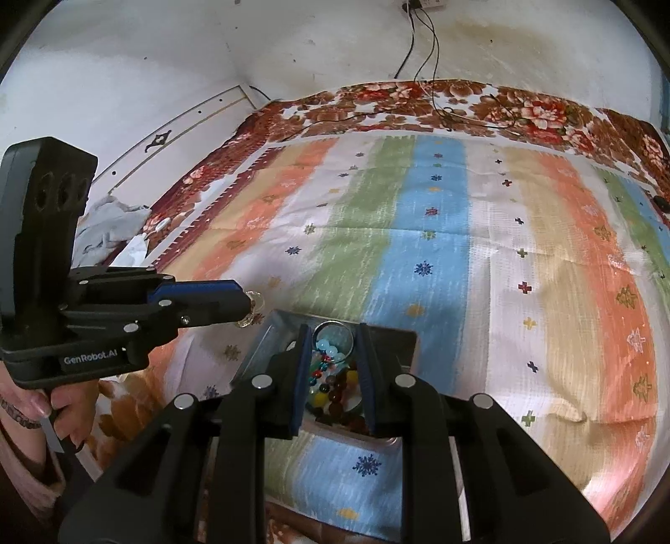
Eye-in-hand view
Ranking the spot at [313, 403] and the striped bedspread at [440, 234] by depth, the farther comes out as the striped bedspread at [440, 234].
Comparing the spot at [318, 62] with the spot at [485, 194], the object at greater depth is the spot at [318, 62].
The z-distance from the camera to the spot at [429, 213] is 37.4cm.
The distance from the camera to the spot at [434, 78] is 76.2cm.
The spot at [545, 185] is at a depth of 35.5cm.
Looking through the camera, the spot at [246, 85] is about 105.6cm away.
